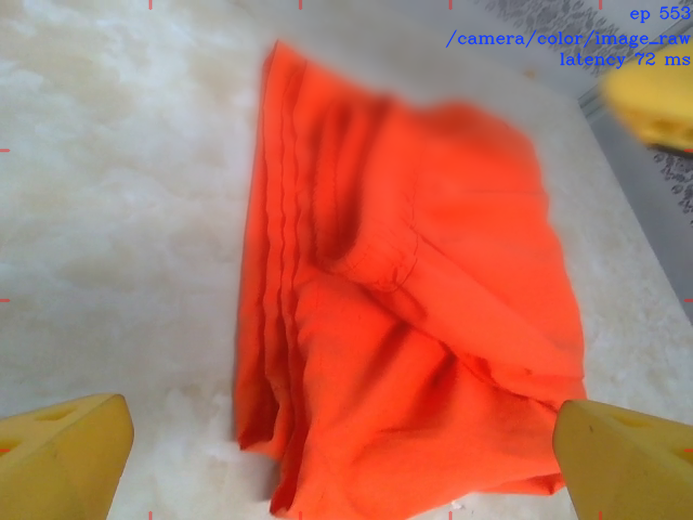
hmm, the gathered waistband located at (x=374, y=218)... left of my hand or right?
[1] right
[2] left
[1]

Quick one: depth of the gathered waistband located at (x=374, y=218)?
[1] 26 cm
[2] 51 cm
[1]

